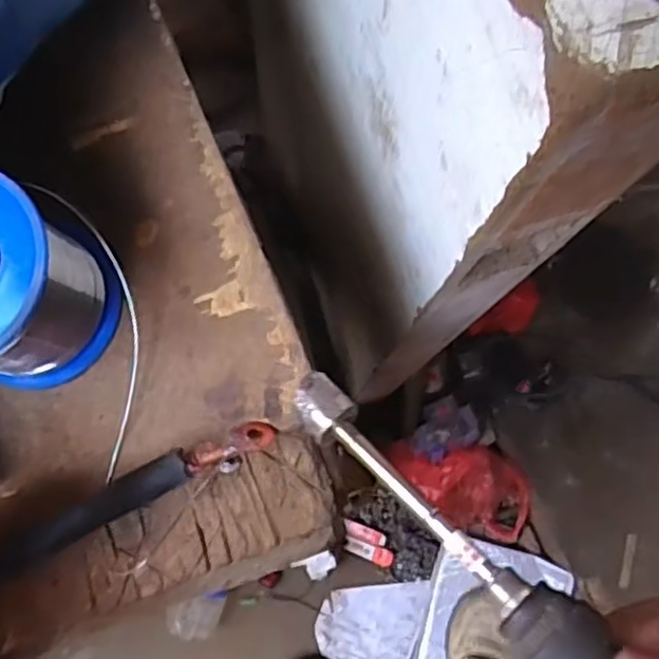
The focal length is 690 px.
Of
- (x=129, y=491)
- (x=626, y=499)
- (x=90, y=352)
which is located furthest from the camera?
(x=626, y=499)

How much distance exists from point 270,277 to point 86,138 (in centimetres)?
9.6

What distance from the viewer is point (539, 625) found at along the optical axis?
0.519 feet

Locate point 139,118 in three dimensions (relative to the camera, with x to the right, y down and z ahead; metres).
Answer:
(-0.075, -0.084, 0.276)

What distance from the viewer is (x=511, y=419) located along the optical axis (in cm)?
100.9

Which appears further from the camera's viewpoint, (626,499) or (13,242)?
(626,499)

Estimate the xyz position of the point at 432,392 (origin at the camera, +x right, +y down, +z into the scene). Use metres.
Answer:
(0.143, 0.087, 0.963)

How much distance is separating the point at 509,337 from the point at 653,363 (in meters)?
0.213

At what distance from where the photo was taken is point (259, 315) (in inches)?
10.15

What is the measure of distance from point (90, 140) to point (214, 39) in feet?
2.286

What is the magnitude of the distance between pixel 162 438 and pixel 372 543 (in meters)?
0.841

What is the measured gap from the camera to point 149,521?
0.263m

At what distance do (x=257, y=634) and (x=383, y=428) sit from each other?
36.5cm

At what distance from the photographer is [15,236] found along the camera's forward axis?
0.206 m

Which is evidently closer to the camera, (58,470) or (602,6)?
(602,6)

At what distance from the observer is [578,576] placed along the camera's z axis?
0.985 meters

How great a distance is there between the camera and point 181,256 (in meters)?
0.264

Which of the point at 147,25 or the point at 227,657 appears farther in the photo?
the point at 227,657

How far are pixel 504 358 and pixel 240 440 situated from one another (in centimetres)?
81.3

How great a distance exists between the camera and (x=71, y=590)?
0.848 feet

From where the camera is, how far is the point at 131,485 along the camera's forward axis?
23.5 cm

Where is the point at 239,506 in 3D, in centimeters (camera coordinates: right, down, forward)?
(-3.4, 6.7, 26.2)

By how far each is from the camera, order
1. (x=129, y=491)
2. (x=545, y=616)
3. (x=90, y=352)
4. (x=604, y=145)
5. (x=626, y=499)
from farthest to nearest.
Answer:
(x=626, y=499), (x=90, y=352), (x=129, y=491), (x=604, y=145), (x=545, y=616)
